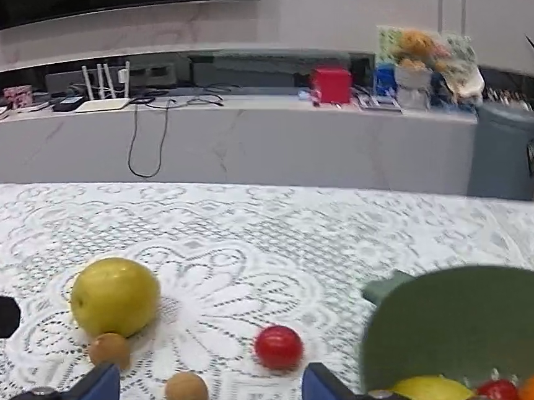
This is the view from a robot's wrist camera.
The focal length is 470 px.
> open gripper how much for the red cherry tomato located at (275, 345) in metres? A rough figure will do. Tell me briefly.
I'd estimate 0.03 metres.
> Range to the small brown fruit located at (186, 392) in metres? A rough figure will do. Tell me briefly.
That's 0.27 metres.
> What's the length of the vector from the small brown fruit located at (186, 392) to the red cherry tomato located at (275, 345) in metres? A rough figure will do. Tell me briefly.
It's about 0.07 metres.
